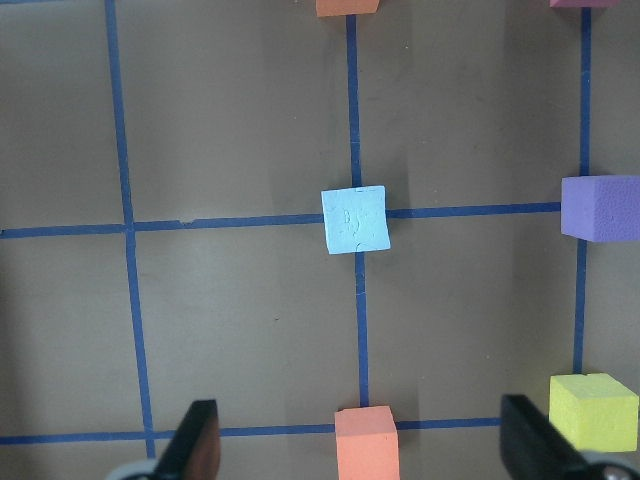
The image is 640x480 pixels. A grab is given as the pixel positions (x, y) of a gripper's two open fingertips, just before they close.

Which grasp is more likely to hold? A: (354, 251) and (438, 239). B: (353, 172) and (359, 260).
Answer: B

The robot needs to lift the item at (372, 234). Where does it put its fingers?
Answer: [[315, 221], [393, 213]]

